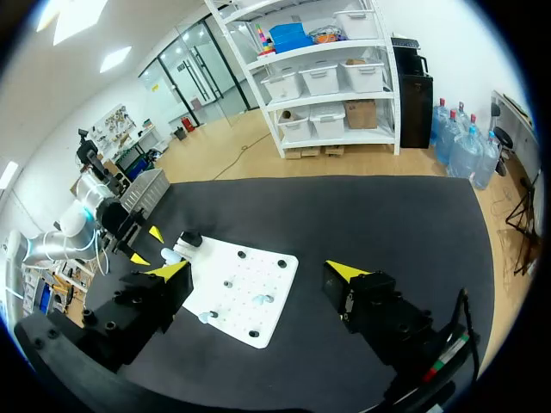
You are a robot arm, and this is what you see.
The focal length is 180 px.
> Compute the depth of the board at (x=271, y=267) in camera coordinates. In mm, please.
approximately 285 mm
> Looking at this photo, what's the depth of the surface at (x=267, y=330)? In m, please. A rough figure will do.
approximately 0.21 m
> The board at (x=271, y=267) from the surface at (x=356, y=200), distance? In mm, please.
approximately 197 mm
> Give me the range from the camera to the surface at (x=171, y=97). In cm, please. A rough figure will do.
approximately 338 cm
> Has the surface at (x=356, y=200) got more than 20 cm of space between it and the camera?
yes
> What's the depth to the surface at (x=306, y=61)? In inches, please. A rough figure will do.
approximately 53 in
